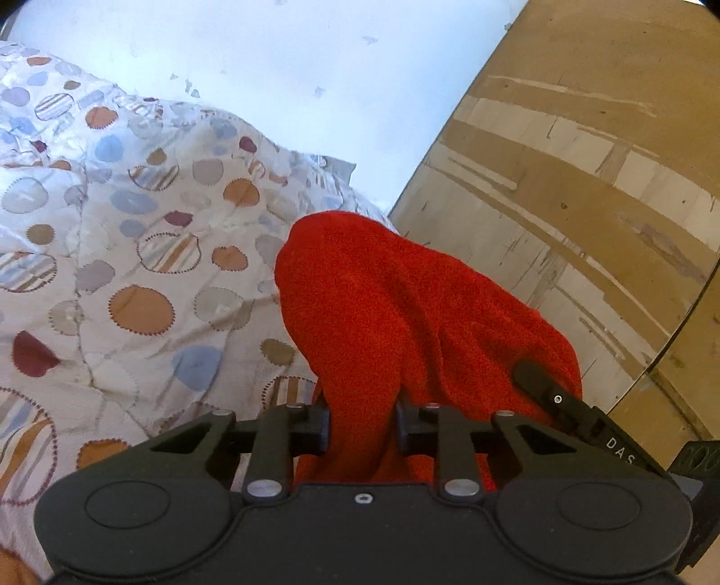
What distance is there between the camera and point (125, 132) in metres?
0.375

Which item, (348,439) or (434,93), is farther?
(434,93)

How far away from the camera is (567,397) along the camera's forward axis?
0.597 feet

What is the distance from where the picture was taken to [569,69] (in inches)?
34.12

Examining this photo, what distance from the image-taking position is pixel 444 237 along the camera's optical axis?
1.301 m

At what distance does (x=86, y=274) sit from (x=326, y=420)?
0.993 feet

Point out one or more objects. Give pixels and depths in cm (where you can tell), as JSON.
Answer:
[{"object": "spotted quilt", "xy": [135, 225], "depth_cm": 33.0}, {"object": "red garment", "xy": [405, 315]}]

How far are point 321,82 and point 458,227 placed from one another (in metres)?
0.846

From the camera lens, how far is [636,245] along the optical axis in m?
0.658

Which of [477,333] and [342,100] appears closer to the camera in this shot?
[477,333]

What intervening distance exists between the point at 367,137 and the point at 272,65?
55.1cm

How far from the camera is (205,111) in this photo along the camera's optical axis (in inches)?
22.83

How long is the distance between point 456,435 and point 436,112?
168.6cm

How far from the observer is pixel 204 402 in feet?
0.755

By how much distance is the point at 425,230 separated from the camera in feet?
4.594

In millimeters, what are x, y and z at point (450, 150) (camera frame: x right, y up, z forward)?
(393, 733, 1383)

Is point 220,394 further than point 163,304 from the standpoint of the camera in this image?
No

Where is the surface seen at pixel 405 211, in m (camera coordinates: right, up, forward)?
(0.198, 0.476, 1.558)
